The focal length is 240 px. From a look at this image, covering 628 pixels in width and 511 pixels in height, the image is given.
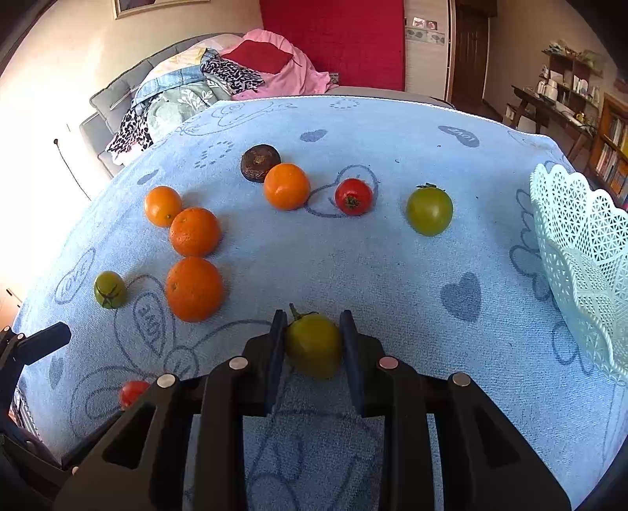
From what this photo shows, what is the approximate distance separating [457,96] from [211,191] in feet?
16.586

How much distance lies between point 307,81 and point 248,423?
2.003m

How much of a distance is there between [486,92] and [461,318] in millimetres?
5615

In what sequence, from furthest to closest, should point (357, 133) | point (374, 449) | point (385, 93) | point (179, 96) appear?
point (385, 93) > point (179, 96) > point (357, 133) > point (374, 449)

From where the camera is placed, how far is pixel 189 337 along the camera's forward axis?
0.439 feet

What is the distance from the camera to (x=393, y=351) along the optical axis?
118 millimetres

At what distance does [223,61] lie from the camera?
1019 millimetres

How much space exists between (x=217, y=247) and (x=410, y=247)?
143 mm

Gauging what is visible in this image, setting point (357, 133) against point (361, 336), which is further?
point (357, 133)

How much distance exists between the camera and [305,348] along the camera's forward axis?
0.330 ft

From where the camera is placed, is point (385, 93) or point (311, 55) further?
point (311, 55)

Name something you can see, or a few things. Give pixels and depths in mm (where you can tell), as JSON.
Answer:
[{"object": "yellow-green tomato", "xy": [313, 345], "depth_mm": 100}, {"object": "grey couch", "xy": [114, 106]}, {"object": "pale lacy basket", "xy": [581, 252]}, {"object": "blue towel", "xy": [393, 275], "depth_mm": 147}]

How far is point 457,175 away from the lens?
20.7cm

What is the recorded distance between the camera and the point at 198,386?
7.0 centimetres

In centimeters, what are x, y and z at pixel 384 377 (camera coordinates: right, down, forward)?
(2.4, 3.9, 7.0)

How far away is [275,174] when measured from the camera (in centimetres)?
18.2

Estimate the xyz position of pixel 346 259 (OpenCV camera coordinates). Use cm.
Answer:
(2.3, 0.1, 15.9)

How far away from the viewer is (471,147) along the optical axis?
0.805 feet
